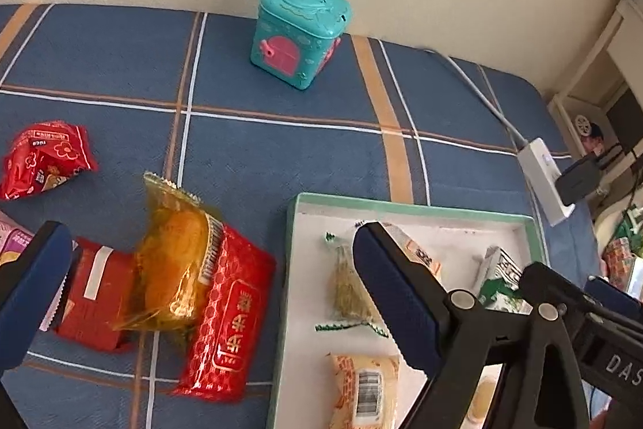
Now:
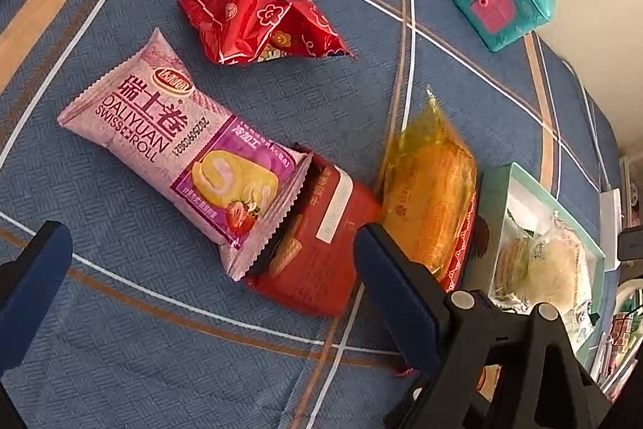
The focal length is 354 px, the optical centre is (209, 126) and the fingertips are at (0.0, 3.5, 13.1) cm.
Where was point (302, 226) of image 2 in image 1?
[73, 291]
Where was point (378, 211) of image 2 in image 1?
[127, 272]
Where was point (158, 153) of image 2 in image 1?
out of view
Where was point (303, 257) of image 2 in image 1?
[77, 311]
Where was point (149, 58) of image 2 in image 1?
out of view
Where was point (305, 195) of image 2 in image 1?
[74, 270]
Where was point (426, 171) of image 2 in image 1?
[154, 238]
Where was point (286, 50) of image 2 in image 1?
[62, 175]
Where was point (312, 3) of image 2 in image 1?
[67, 137]
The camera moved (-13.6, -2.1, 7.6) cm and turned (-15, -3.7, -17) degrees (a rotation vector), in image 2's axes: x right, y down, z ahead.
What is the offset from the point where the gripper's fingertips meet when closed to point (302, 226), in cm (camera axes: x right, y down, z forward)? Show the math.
Same point in image 1: (73, 291)
Lens distortion: too large to triangulate
Depth ≈ 14.9 cm
Right of the camera ≈ 4.1 cm
Down from the camera ≈ 4.4 cm
Offset = (right, down, depth) − fingertips = (4.1, 4.4, 14.9) − (0.0, 3.5, 13.1) = (4.1, 0.9, 1.8) cm
Between the fingers? maybe
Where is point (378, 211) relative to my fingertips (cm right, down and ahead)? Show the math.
Same point in image 1: (127, 272)
Lens distortion: too large to triangulate
Depth ≈ 15.6 cm
Right of the camera ≈ 8.3 cm
Down from the camera ≈ 4.2 cm
Offset = (right, down, depth) − fingertips = (8.3, 4.2, 15.6) − (0.0, 3.5, 13.1) = (8.3, 0.7, 2.5) cm
Between the fingers? no
